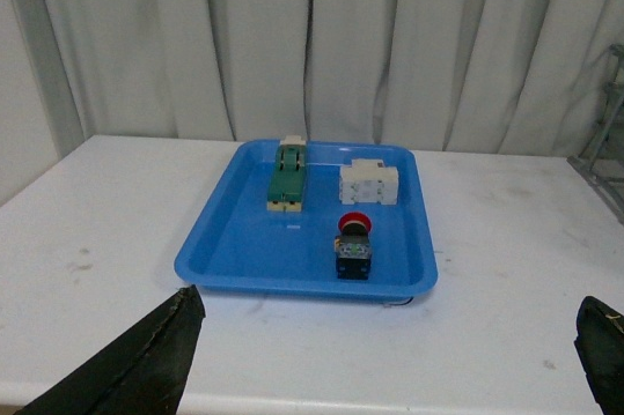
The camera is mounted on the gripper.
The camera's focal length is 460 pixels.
Input: Looking at the image, is the tray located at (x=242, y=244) situated on the gripper's left or right? Reply in plain English.
Output: Easy: left.
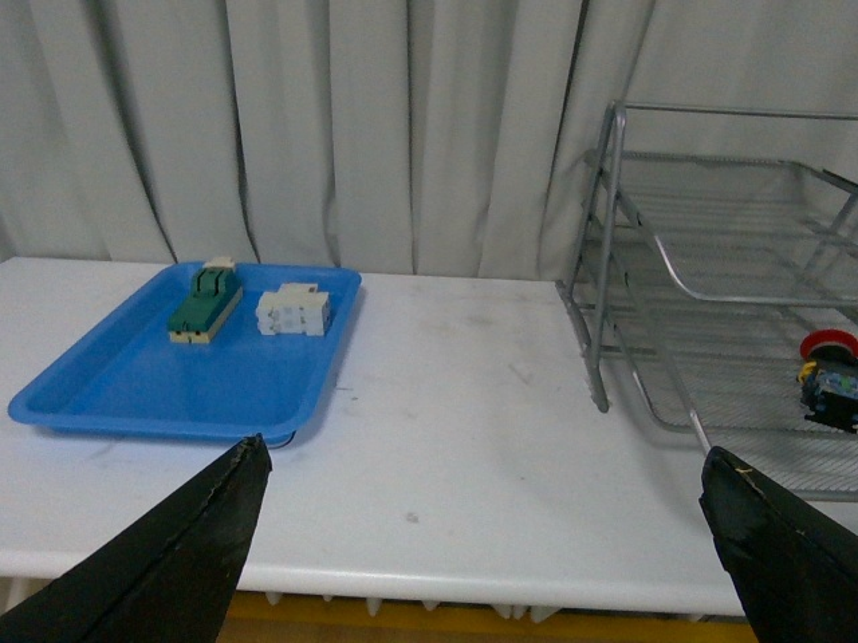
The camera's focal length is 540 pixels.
Input: Looking at the image, is the button located at (x=831, y=382) situated on the gripper's left or right? Reply in plain English.
Output: Easy: right.
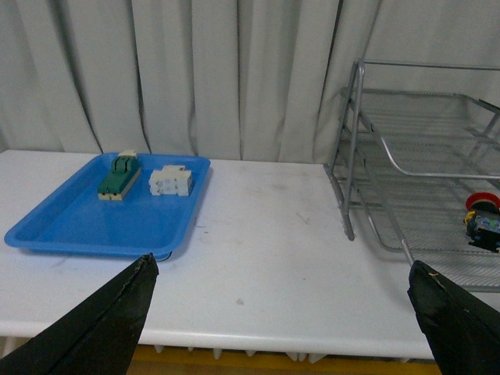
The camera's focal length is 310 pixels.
Input: Looking at the image, is the button located at (x=482, y=221) situated on the gripper's left or right? Reply in plain English.
Output: Easy: right.
